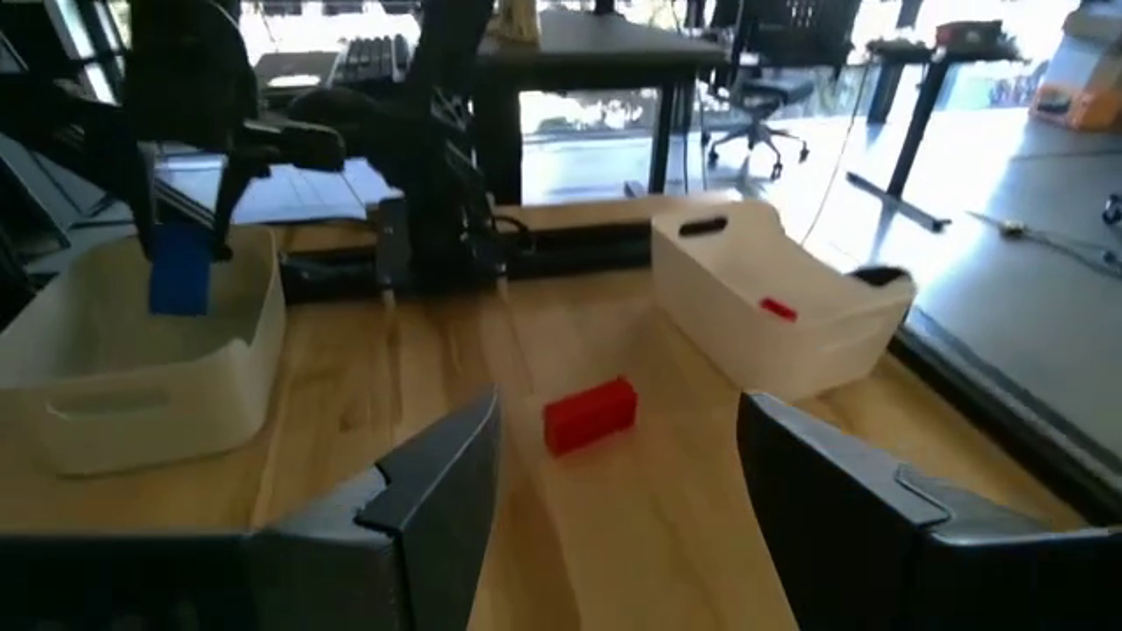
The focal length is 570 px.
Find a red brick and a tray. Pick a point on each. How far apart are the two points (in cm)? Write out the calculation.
Red brick: at (589, 416), depth ≈ 38.2 cm
Tray: at (142, 379), depth ≈ 32.1 cm
Difference in the image plane ≈ 25.9 cm
Depth difference = 38.2 − 32.1 = 6.1 cm
Total distance = √(difference in the image plane² + depth difference²) = √(25.9² + 6.1²) = 26.6 cm
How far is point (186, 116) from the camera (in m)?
0.33
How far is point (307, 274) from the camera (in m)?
0.53
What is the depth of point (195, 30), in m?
0.31
